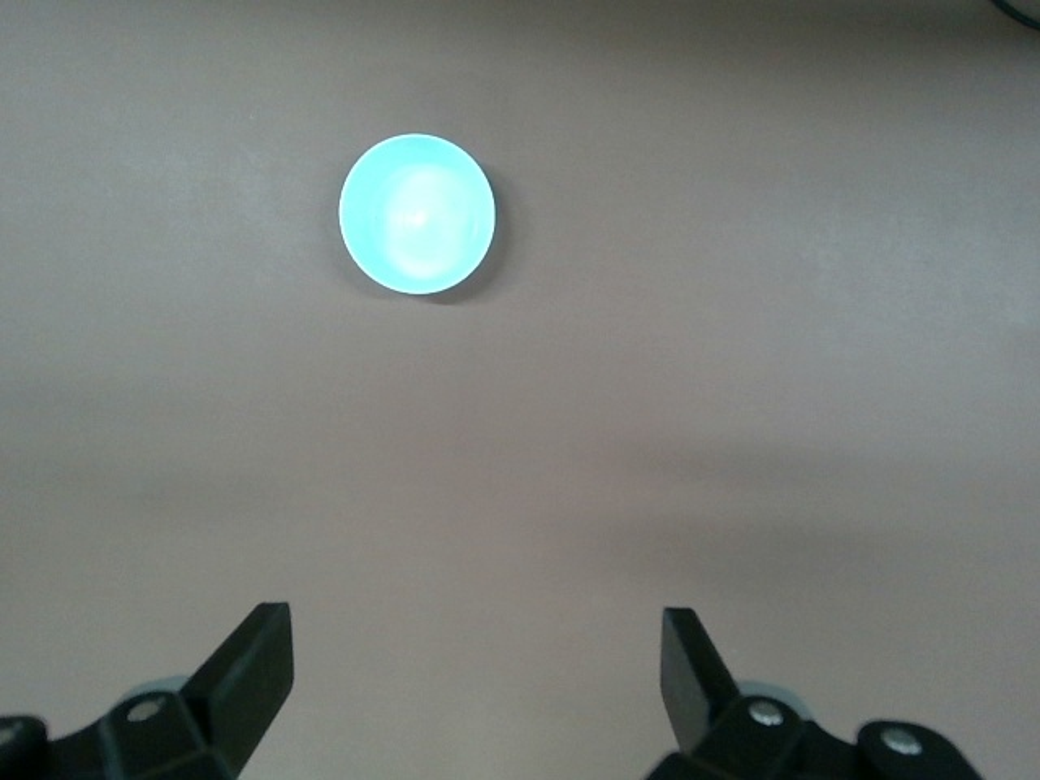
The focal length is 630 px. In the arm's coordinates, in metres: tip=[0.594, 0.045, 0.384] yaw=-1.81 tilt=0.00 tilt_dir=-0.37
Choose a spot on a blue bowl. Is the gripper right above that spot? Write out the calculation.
Blue bowl: at (418, 213)
Where the gripper would land: (507, 411)
Error right in the image ≈ -0.072 m
Error up in the image ≈ 0.167 m
Image right, in the arm's axes = (cos(yaw), sin(yaw)) = (cos(-1.81), sin(-1.81)) = (-0.237, -0.972)
Image up, in the arm's axes = (-sin(yaw), cos(yaw)) = (0.972, -0.237)
Move = error right · image right + error up · image up = -0.072 · (-0.237, -0.972) + 0.167 · (0.972, -0.237) = (0.179, 0.030) m
Target = tip + move = (0.594, 0.045) + (0.179, 0.030) = (0.773, 0.075) m
Length of the move = √(0.179² + 0.030²) = 0.181 m
Lined up (within 0.02 m)? 0.181 ≥ 0.02, so no
